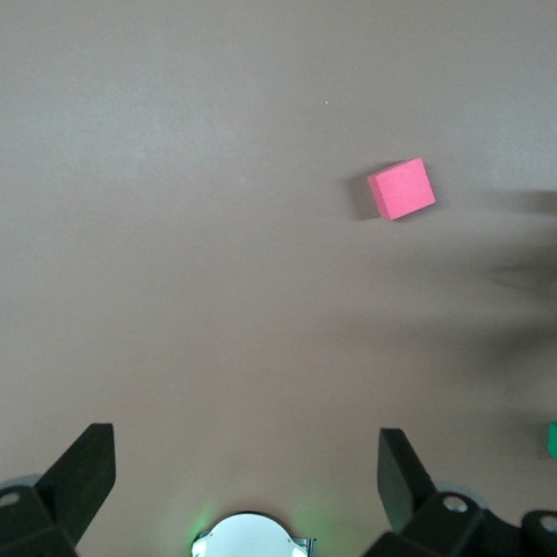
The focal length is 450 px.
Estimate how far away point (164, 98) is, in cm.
59.9
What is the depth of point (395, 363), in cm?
66.4
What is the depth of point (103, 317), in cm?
66.5
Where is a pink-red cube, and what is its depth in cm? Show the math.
Position in the image: (402, 188)
Endpoints: (393, 166), (410, 213)
Span in the image = sqrt((410 - 393)^2 + (213 - 166)^2) = 50 px
Physical span ≈ 6.2 cm
Distance = focal length * physical span / span in the image = 450 * 6.2 / 50 = 55.8 cm
